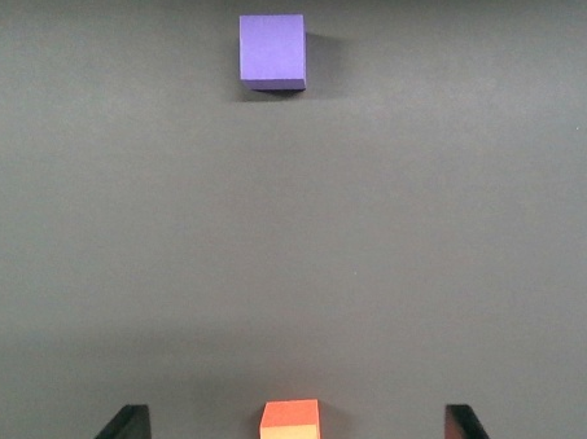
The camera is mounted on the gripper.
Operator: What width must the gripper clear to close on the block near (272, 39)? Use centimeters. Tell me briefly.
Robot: To grasp the block near (272, 39), the gripper must open about 6.5 centimeters.
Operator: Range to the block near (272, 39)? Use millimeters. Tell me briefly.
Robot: Along the camera's viewing axis, the block near (272, 39) is 498 millimeters out.
